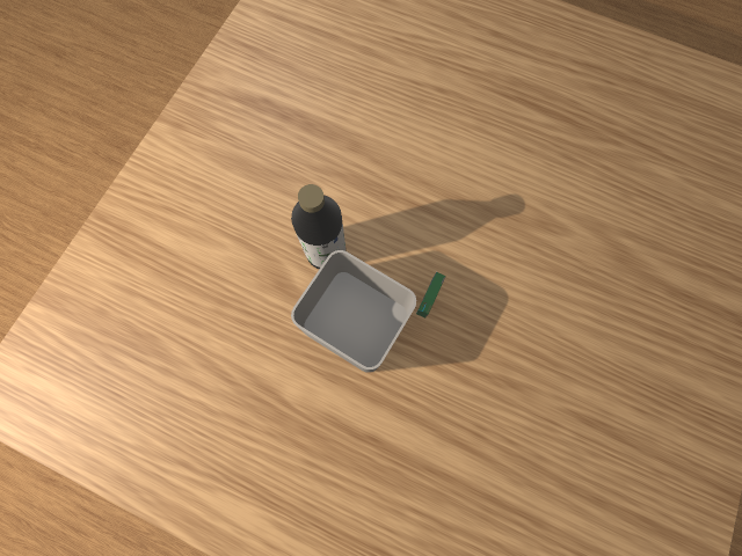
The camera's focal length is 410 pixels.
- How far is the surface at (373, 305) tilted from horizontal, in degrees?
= 0
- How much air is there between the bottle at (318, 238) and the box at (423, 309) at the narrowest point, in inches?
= 5.5
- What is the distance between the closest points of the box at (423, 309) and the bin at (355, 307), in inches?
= 0.5
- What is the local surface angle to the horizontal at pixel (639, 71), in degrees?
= 0
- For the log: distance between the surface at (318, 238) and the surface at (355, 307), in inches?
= 6.2
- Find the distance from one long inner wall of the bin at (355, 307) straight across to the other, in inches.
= 4.5
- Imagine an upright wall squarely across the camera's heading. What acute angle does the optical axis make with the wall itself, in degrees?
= 15
